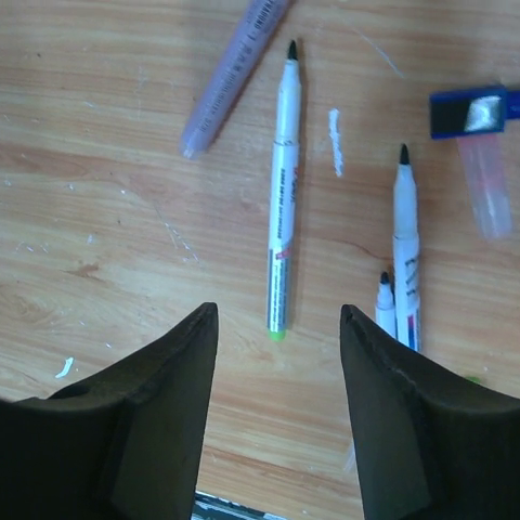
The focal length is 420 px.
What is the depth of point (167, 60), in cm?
16.1
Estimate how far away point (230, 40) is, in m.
0.151
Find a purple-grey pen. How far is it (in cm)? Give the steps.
Pixel: (255, 29)
Endpoints: (217, 67), (244, 82)
Apparent size = √((244 - 217)² + (82 - 67)²) = 31 px
Real size ≈ 1.1 cm
Distance from the camera = focal length × real size / apparent size = 420 × 1.1 / 31 = 14.9 cm
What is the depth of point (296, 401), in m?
0.246
